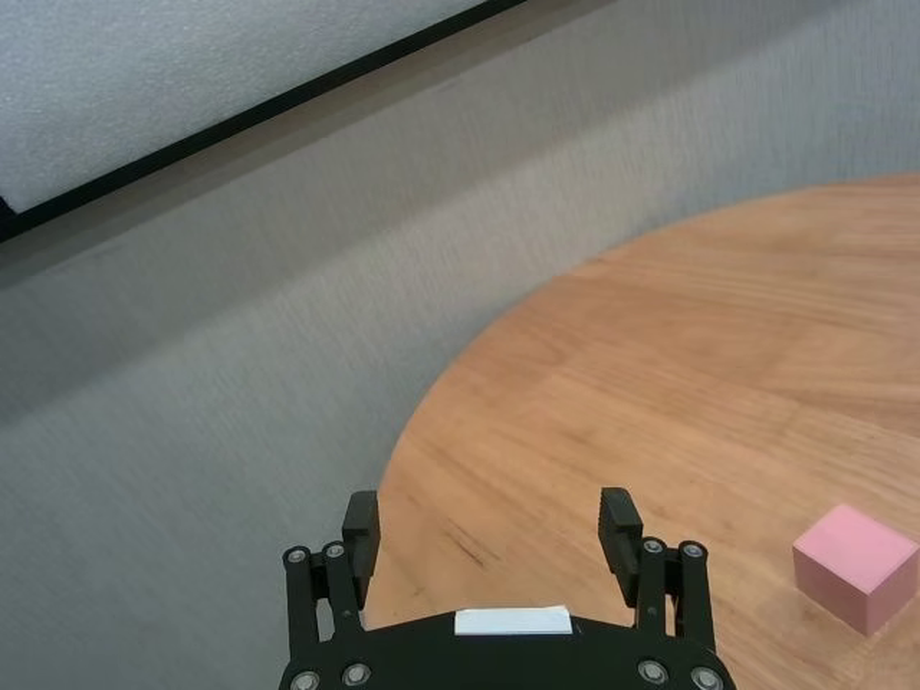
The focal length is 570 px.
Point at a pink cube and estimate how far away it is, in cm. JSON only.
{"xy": [854, 564], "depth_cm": 21.2}
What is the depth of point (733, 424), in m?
0.329
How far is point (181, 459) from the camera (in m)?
0.501
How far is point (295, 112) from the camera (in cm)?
43.0
